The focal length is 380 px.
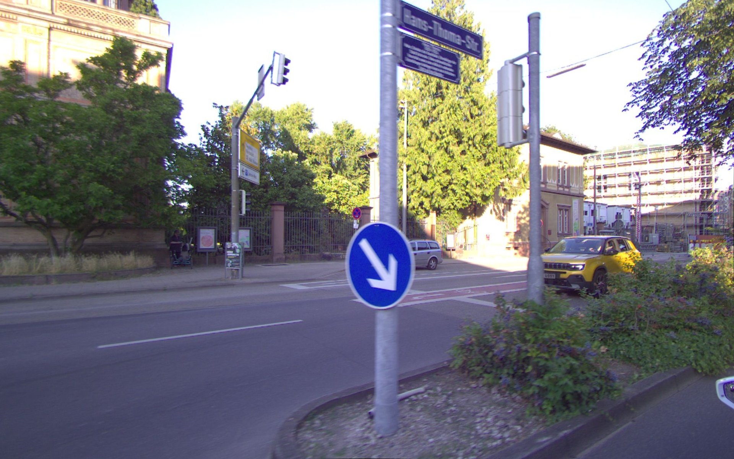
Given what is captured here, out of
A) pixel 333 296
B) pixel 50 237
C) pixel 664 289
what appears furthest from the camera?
pixel 50 237

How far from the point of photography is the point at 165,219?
14.8 meters

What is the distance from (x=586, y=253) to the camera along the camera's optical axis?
939 centimetres

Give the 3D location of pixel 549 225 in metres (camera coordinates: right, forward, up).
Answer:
(16.86, 35.42, 0.64)

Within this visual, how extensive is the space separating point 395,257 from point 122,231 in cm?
1742

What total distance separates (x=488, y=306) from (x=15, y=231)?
681 inches

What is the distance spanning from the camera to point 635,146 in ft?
241

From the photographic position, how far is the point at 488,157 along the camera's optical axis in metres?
24.2

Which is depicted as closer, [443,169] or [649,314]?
[649,314]

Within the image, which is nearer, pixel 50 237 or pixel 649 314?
pixel 649 314

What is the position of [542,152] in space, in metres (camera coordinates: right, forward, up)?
(16.00, 34.85, 7.11)

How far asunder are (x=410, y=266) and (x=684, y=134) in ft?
68.2

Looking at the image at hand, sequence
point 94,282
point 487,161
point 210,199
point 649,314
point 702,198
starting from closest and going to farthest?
point 649,314 < point 94,282 < point 210,199 < point 487,161 < point 702,198

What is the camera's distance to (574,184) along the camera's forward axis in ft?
126

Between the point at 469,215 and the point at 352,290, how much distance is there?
21.7m

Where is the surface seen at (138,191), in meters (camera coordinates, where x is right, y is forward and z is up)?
(-9.66, 15.75, 1.66)

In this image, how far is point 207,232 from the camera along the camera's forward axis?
17.7 metres

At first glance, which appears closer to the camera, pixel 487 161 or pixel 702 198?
pixel 487 161

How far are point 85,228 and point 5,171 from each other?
11.6ft

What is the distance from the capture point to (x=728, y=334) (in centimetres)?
481

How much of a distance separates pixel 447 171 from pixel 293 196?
10400mm

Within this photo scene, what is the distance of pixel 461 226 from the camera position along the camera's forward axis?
30993mm

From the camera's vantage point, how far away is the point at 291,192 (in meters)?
21.6
